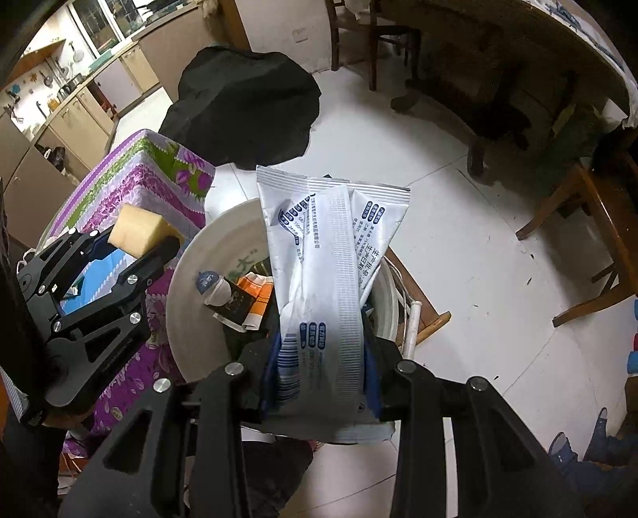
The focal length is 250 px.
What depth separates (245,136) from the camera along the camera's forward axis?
2.877ft

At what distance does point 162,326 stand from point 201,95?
3.492 ft

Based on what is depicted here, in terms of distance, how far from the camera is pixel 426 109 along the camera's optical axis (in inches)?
37.23

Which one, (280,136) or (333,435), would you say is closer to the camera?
(333,435)

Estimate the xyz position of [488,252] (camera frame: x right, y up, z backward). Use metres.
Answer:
(0.547, 0.037, -0.664)

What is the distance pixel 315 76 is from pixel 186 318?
5.112 feet

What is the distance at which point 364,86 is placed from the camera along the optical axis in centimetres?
107.9

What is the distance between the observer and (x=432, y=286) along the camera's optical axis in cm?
65.8

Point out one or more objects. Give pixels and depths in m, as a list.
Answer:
- crumpled white-and-blue printed plastic packet (319, 279): 0.103 m

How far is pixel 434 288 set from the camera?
25.76 inches

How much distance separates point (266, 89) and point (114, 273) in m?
0.994

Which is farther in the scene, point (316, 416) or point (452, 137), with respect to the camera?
point (452, 137)

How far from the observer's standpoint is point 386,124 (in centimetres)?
92.9

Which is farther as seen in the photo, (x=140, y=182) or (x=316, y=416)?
(x=140, y=182)

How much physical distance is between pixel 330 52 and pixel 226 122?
3.001 feet

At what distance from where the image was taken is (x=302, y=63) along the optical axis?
1.120 m

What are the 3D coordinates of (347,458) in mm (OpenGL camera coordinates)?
(72, -541, -514)

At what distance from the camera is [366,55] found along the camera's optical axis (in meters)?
1.192
